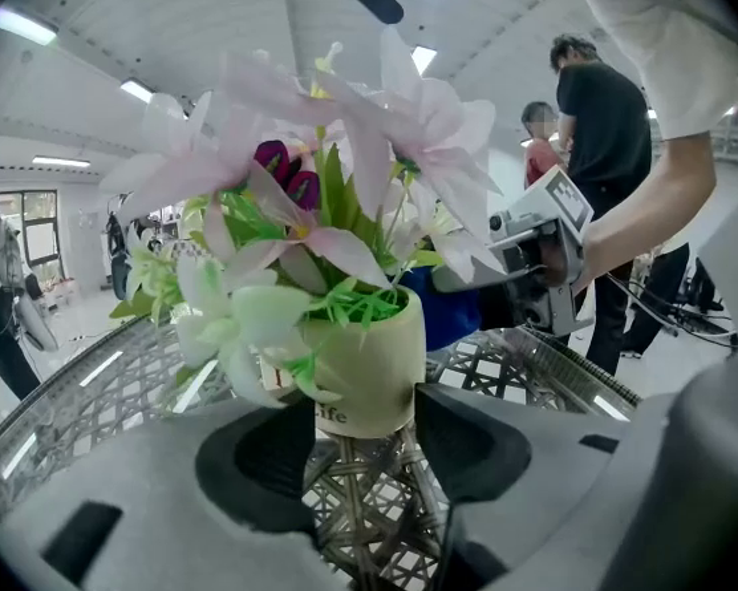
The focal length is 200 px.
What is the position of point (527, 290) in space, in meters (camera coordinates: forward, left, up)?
(0.170, -0.158, 0.004)

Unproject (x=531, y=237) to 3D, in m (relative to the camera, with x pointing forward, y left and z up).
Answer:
(0.144, -0.143, 0.050)

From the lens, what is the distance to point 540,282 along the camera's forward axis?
158 millimetres

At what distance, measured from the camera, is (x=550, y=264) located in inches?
5.81

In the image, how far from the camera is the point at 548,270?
0.493ft

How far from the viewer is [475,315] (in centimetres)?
16.4

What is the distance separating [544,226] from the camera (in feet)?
0.460

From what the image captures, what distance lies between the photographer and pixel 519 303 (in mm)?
181

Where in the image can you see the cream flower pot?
[368, 355]

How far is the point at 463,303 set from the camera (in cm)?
16.1

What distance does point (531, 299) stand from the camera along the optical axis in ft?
0.551
